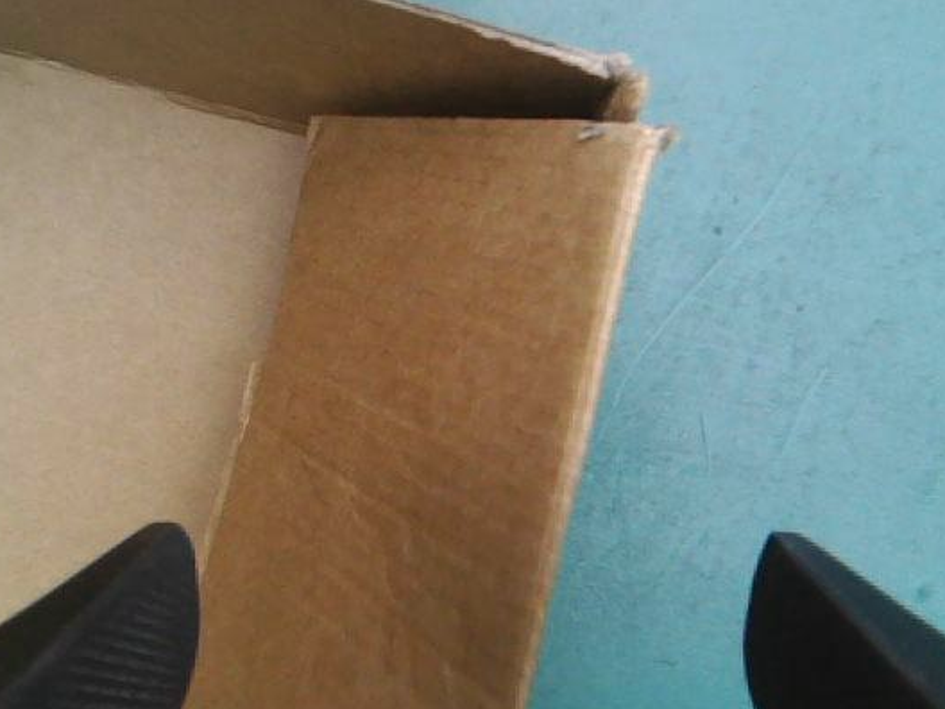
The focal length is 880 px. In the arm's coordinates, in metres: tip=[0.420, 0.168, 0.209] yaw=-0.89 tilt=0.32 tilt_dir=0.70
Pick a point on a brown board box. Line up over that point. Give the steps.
Brown board box: pixel (262, 247)
Where the gripper would land: (473, 552)
Gap right in the picture ≈ -0.058 m
Gap up in the picture ≈ 0.056 m
Picture right, in the arm's axes = (cos(yaw), sin(yaw)) = (cos(-0.89), sin(-0.89)) = (0.629, -0.777)
Picture up, in the arm's axes = (-sin(yaw), cos(yaw)) = (0.777, 0.629)
Move = gap right · picture right + gap up · picture up = -0.058 · (0.629, -0.777) + 0.056 · (0.777, 0.629) = (0.007, 0.080) m
Target = tip + move = (0.420, 0.168) + (0.007, 0.080) = (0.427, 0.248) m
Length of the move = √(0.007² + 0.080²) = 0.080 m
Lined up before moving (within 0.02 m)? 0.080 ≥ 0.02, so no
